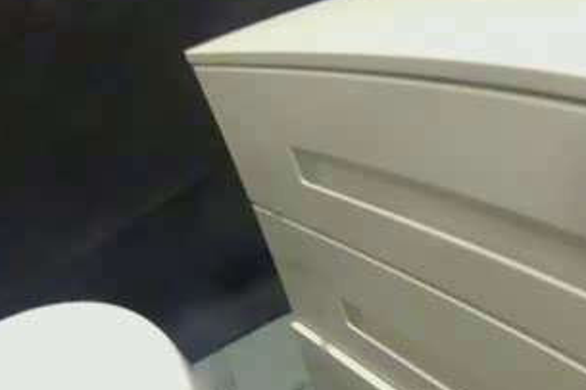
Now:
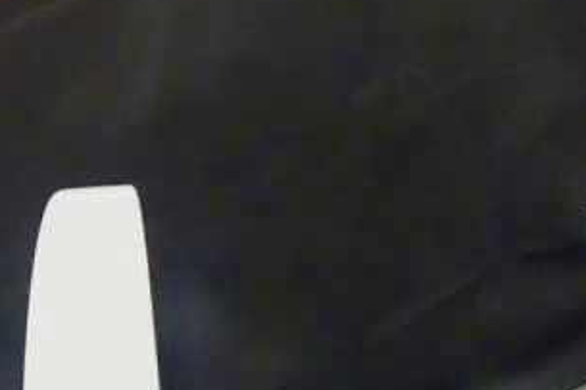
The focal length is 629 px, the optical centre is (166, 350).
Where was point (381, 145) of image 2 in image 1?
[57, 52]
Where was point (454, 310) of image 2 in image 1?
[158, 223]
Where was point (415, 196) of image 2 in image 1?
[100, 104]
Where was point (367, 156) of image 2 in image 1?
[41, 65]
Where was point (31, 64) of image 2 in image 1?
out of view
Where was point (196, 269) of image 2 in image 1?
out of view
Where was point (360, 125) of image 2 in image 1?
[32, 33]
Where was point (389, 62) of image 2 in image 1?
out of view
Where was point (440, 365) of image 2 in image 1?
[151, 284]
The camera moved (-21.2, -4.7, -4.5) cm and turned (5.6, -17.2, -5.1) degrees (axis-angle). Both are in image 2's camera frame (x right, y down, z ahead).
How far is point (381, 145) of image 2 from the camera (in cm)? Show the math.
Same point in image 1: (57, 52)
Lens distortion: too large to triangulate
Estimated depth ≈ 94.5 cm
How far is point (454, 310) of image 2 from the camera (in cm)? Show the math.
Same point in image 1: (158, 223)
Lens distortion: too large to triangulate
Estimated depth ≈ 107.9 cm
